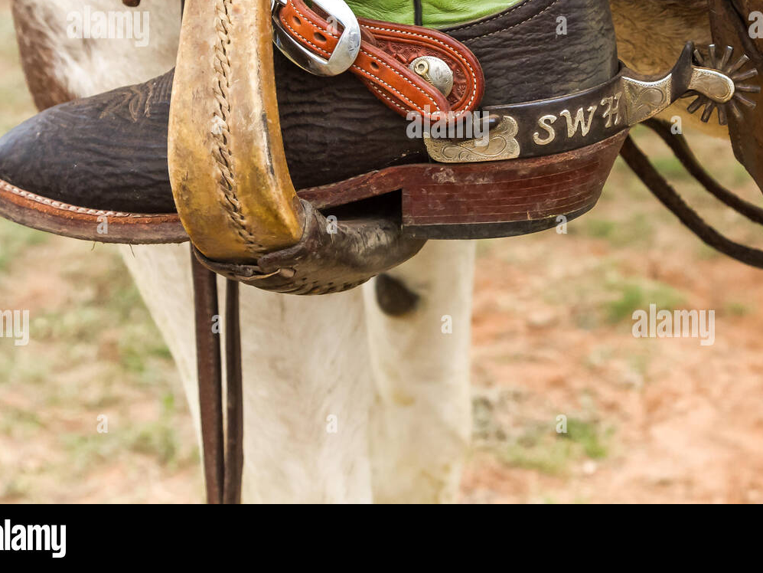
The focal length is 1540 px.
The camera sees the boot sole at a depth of 72.0 cm.
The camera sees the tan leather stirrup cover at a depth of 67.0 cm.
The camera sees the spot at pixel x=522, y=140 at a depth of 70.5 cm.
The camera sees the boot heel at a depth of 71.8 cm.
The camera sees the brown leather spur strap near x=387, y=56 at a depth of 69.5 cm.
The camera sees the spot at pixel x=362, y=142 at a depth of 71.8 cm.
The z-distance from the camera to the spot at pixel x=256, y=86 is 66.9 cm.
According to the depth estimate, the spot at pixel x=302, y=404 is 97.9 cm from the camera.
